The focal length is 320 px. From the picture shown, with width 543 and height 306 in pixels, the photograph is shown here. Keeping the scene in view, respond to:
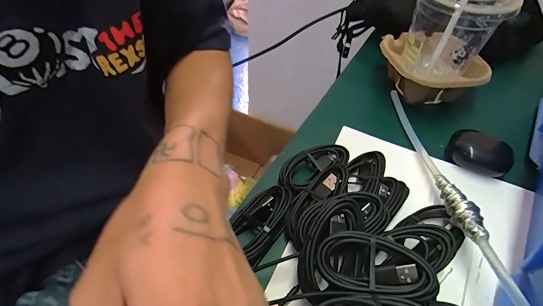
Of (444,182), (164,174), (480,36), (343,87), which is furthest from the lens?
(343,87)

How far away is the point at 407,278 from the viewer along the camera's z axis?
0.20 m

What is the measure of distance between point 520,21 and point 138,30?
0.56 m

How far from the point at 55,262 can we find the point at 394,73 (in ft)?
1.39

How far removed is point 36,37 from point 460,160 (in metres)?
0.37

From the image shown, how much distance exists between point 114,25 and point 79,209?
0.561ft

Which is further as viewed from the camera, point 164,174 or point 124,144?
point 124,144

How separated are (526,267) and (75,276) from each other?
399mm

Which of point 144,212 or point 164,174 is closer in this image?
point 144,212

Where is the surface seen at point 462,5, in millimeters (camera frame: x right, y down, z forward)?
(178, -137, 295)

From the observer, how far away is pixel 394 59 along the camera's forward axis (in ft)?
1.18

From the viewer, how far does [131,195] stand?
171mm

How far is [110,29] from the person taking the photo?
0.24 metres

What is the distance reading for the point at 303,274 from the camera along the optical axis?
21.8cm

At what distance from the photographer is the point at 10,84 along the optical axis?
22.6 cm

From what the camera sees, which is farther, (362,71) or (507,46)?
(507,46)

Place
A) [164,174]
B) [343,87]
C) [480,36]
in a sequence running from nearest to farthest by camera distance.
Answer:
[164,174] < [480,36] < [343,87]

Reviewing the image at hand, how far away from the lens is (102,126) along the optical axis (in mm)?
286

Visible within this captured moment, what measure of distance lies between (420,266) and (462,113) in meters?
0.25

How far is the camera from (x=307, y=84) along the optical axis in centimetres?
65.6

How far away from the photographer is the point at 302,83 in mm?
663

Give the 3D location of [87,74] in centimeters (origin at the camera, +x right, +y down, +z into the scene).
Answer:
(-15.2, -6.5, 26.1)

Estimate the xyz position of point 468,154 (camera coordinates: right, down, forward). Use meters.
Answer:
(0.191, 0.002, 0.307)
